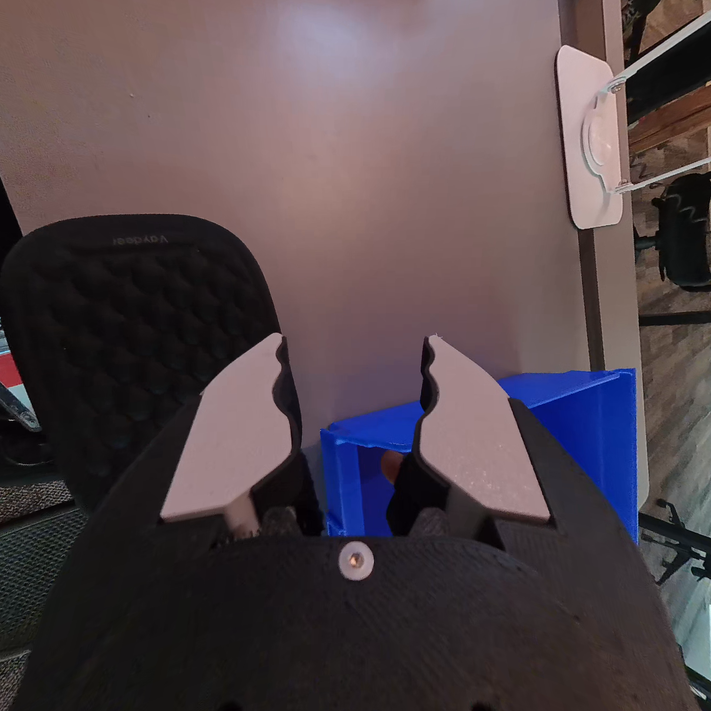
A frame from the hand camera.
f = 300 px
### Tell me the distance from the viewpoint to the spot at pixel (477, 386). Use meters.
0.10

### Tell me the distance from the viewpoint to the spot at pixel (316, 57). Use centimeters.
22

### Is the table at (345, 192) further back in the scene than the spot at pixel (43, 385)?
yep

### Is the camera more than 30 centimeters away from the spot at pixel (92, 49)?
nope

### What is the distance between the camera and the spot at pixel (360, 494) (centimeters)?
20

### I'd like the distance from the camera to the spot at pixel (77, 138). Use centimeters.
16

